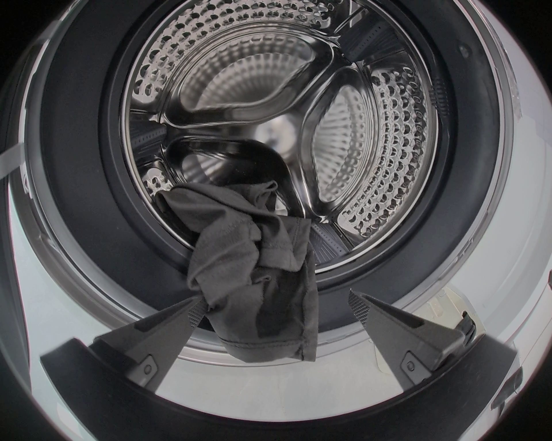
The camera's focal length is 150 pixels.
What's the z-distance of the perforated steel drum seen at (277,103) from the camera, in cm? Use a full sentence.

From the lens, the perforated steel drum seen at (277,103) is about 23.6 centimetres away.

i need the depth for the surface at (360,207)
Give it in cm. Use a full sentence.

The z-distance from the camera to the surface at (360,207) is 34.4 centimetres.

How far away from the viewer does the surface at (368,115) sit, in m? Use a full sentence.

From the viewpoint of this photo, the surface at (368,115) is 0.284 metres away.

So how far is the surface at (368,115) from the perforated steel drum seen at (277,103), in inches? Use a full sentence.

The direct distance between the surface at (368,115) and the perforated steel drum seen at (277,103) works out to 9.2 inches.

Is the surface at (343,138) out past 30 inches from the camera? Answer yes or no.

no

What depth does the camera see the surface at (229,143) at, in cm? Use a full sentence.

Along the camera's viewing axis, the surface at (229,143) is 27.4 centimetres out.

